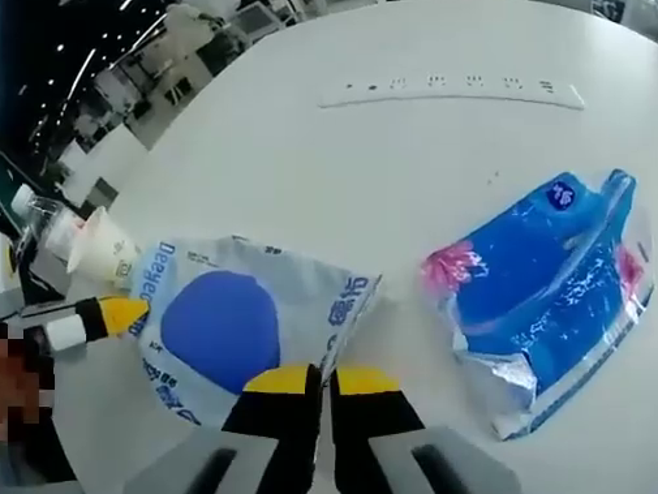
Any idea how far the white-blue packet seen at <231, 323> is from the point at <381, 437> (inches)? Between the white-blue packet seen at <231, 323> and the point at <381, 437>, the distance is 4.8 inches.
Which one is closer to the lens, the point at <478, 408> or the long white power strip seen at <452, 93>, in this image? When the point at <478, 408> and the long white power strip seen at <452, 93> are compared by distance to the camera, the closer is the point at <478, 408>.
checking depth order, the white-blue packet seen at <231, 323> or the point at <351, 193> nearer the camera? Between the white-blue packet seen at <231, 323> and the point at <351, 193>, the one more in the foreground is the white-blue packet seen at <231, 323>.
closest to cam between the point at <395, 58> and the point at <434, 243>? Of the point at <434, 243> and the point at <395, 58>, the one nearer the lens is the point at <434, 243>.
